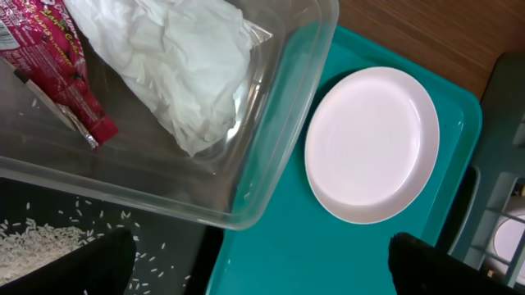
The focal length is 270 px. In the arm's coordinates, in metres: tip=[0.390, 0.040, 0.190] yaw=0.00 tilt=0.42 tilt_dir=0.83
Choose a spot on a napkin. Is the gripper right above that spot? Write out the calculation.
Napkin: at (171, 56)
Going straight down, the gripper lands at: (209, 153)
Error right in the image ≈ -0.032 m
Error up in the image ≈ 0.087 m
Image right, in the arm's axes = (cos(yaw), sin(yaw)) = (cos(0.00), sin(0.00)) = (1.000, 0.000)
Image up, in the arm's axes = (-sin(yaw), cos(yaw)) = (0.000, 1.000)
Move = error right × image right + error up × image up = -0.032 × (1.000, 0.000) + 0.087 × (0.000, 1.000) = (-0.032, 0.087) m
New position = tip + move = (0.390, 0.040) + (-0.032, 0.087) = (0.358, 0.127) m
Distance to move = √((-0.032)² + 0.087²) = 0.093 m
Lined up (within 0.02 m)? 0.093 ≥ 0.02, so no
